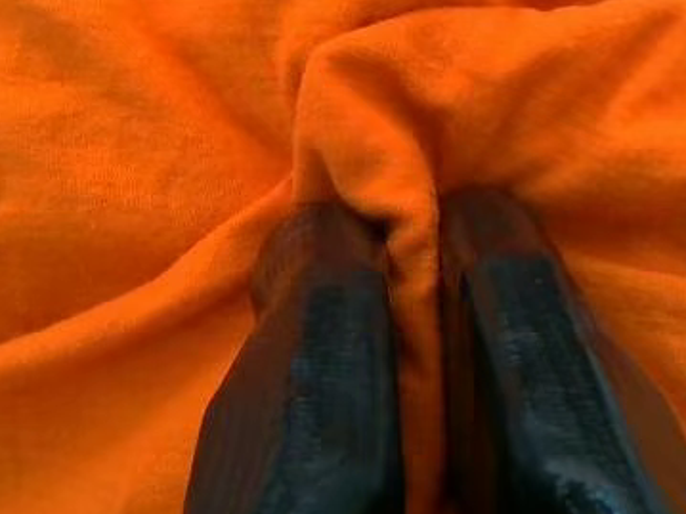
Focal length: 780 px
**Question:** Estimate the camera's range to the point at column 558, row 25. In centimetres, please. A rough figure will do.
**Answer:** 9 cm

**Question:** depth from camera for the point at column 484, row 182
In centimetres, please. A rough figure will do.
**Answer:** 9 cm

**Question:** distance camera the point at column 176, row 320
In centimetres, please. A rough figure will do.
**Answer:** 10 cm

